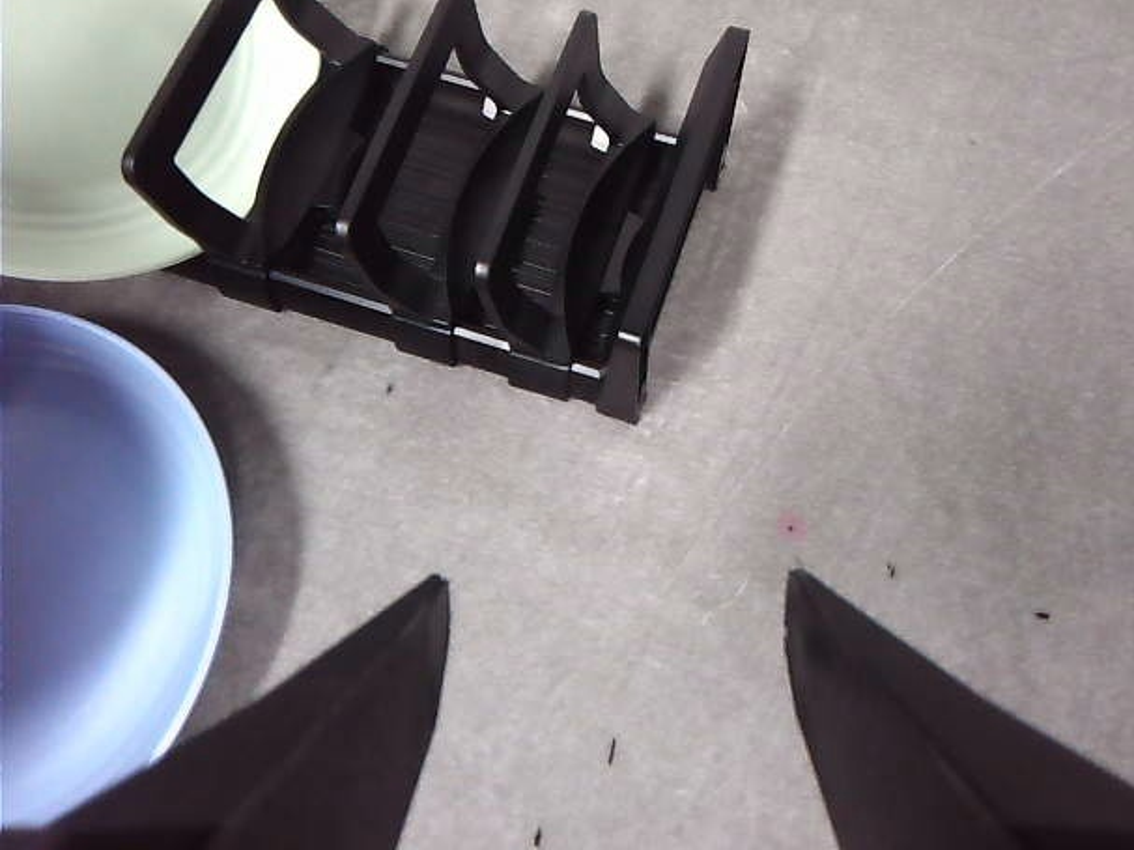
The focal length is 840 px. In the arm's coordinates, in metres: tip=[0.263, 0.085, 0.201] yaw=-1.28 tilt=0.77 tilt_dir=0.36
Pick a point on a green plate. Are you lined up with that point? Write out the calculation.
Green plate: at (94, 122)
Spot straight below the gripper: (644, 687)
Offset right in the image ≈ -0.208 m
Offset up in the image ≈ 0.201 m
Image right, in the arm's axes = (cos(yaw), sin(yaw)) = (cos(-1.28), sin(-1.28)) = (0.287, -0.958)
Image up, in the arm's axes = (-sin(yaw), cos(yaw)) = (0.958, 0.287)
Move = offset right × image right + offset up × image up = -0.208 × (0.287, -0.958) + 0.201 × (0.958, 0.287) = (0.133, 0.257) m
Target = tip + move = (0.263, 0.085) + (0.133, 0.257) = (0.396, 0.342) m
Distance to move = √(0.133² + 0.257²) = 0.289 m
Lined up (within 0.02 m)? 0.289 ≥ 0.02, so no
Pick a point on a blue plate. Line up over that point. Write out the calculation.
Blue plate: at (85, 552)
Spot straight below the gripper: (644, 687)
Offset right in the image ≈ -0.195 m
Offset up in the image ≈ 0.043 m
Image right, in the arm's axes = (cos(yaw), sin(yaw)) = (cos(-1.28), sin(-1.28)) = (0.287, -0.958)
Image up, in the arm's axes = (-sin(yaw), cos(yaw)) = (0.958, 0.287)
Move = offset right × image right + offset up × image up = -0.195 × (0.287, -0.958) + 0.043 × (0.958, 0.287) = (-0.015, 0.199) m
Target = tip + move = (0.263, 0.085) + (-0.015, 0.199) = (0.248, 0.284) m
Distance to move = √((-0.015)² + 0.199²) = 0.200 m
Already lined up (within 0.02 m)? 0.200 ≥ 0.02, so no
